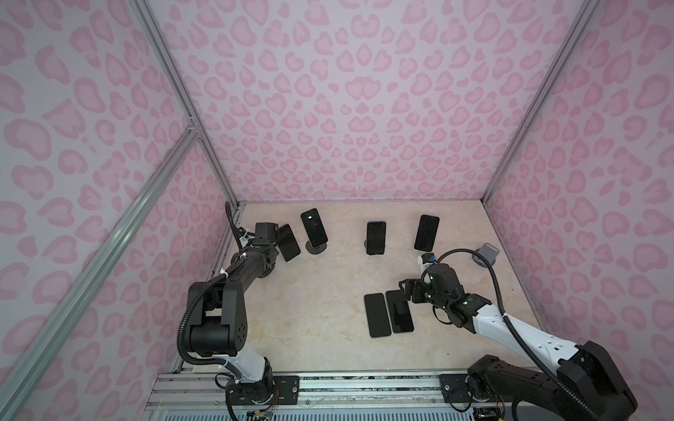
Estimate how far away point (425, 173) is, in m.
1.16
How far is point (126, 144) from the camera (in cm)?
66.9
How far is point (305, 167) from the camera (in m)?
1.12
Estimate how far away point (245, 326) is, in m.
0.51
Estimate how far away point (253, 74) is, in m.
0.85
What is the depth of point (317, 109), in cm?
94.1
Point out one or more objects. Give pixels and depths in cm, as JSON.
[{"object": "blue-edged smartphone", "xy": [376, 230], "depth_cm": 97.6}, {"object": "silver smartphone on round stand", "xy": [311, 220], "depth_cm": 97.4}, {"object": "dark round stand", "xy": [317, 250], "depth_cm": 104.4}, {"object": "aluminium diagonal frame beam", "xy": [189, 136], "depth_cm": 88.1}]
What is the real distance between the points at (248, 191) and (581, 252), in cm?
125.8
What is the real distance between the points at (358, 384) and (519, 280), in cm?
72.0
